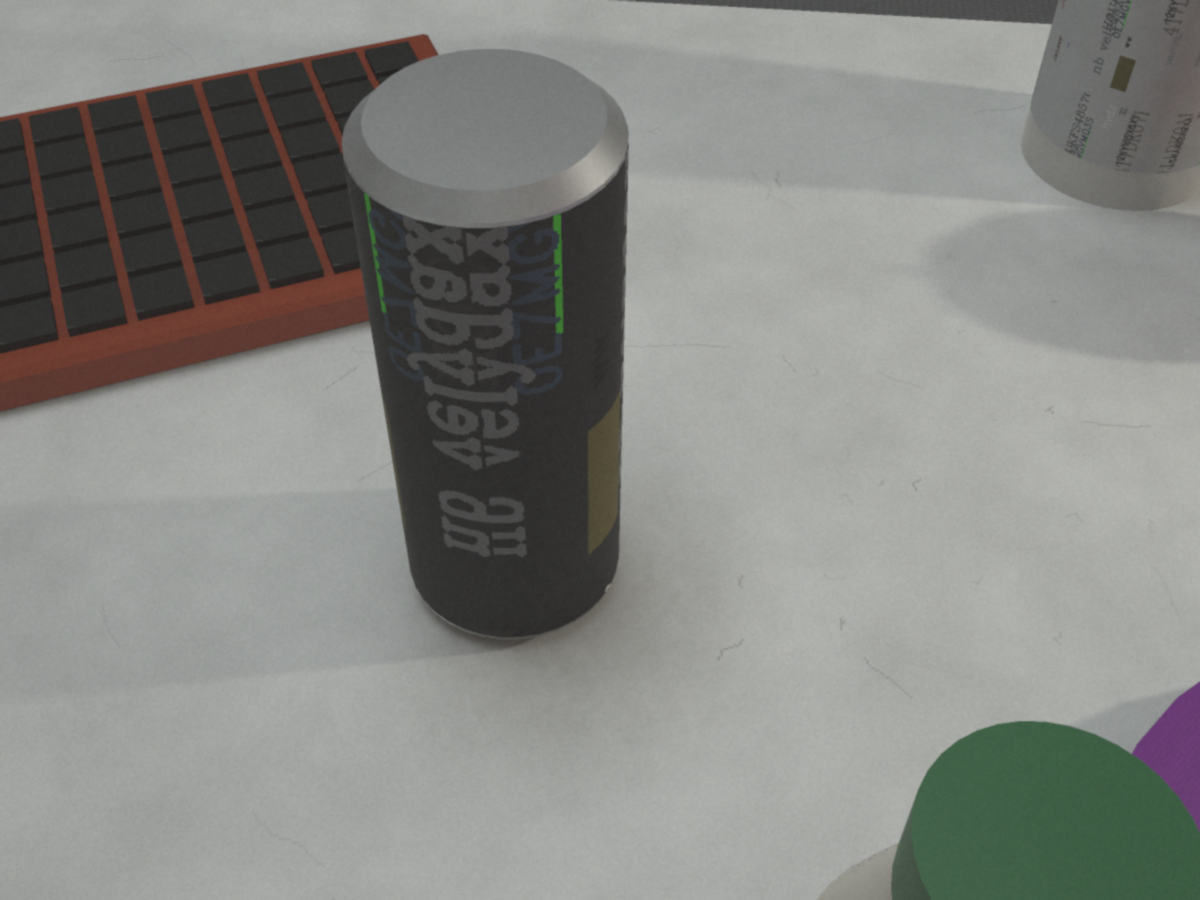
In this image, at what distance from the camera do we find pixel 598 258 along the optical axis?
0.255m

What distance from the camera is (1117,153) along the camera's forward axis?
0.434 metres

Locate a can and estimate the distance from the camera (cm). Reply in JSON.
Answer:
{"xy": [498, 328], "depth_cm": 25.4}

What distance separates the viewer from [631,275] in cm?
42.5

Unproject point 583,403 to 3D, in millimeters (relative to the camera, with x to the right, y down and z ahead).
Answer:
(-3, -9, 279)

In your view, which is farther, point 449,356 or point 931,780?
point 449,356

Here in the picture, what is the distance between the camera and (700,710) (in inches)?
12.63

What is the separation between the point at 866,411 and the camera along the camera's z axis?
1.268 ft

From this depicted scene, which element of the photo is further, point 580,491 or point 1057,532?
point 1057,532

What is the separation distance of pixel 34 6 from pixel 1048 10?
1.468 meters

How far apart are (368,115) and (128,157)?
218 mm

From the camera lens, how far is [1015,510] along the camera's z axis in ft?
1.188

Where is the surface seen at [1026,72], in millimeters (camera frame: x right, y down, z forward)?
(157, -139, 503)

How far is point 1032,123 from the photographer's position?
45.8 cm

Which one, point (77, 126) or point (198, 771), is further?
point (77, 126)

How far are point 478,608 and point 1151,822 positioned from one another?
0.653 ft

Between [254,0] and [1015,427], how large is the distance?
33.9cm

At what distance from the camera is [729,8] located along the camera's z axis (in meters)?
0.532
